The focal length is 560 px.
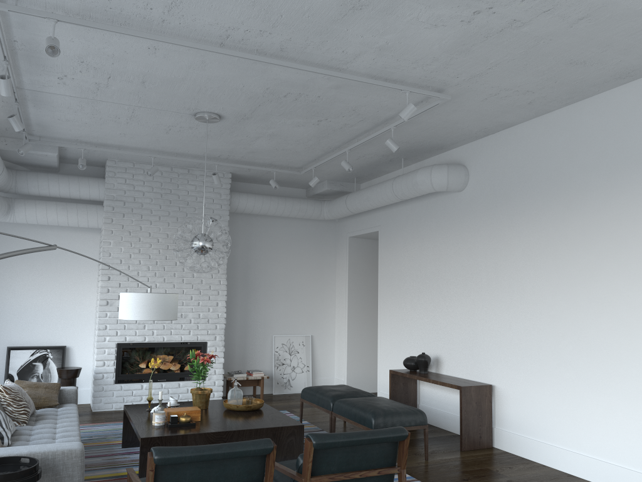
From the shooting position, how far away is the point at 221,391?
25.0 feet

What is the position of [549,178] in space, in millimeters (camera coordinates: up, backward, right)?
(580, -5168, 2124)

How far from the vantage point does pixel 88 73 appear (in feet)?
14.8

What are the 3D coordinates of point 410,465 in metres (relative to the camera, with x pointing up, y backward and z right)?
(-1.98, -4.90, 0.79)

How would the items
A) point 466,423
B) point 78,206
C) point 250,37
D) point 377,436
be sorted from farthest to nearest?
point 78,206 → point 466,423 → point 250,37 → point 377,436

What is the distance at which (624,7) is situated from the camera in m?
3.35

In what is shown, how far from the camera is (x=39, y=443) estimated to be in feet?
12.8

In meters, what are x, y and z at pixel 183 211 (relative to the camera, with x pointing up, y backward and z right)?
(0.41, -7.61, -1.88)

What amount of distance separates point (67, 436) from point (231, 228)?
4.70 meters

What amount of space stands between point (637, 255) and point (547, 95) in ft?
5.01

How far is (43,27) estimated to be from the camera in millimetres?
3747

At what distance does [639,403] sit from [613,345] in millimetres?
468

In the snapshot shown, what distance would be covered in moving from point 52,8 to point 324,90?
2150 millimetres

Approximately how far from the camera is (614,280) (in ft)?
14.7

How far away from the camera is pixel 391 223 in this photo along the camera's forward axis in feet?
25.2

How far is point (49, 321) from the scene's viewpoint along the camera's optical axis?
7340 millimetres

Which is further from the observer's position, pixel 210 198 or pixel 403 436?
pixel 210 198

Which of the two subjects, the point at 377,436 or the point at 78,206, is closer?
the point at 377,436

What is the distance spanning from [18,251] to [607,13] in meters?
3.64

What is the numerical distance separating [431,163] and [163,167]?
356cm

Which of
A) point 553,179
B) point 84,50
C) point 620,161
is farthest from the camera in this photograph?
point 553,179

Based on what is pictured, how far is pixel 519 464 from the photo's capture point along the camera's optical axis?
5.02m
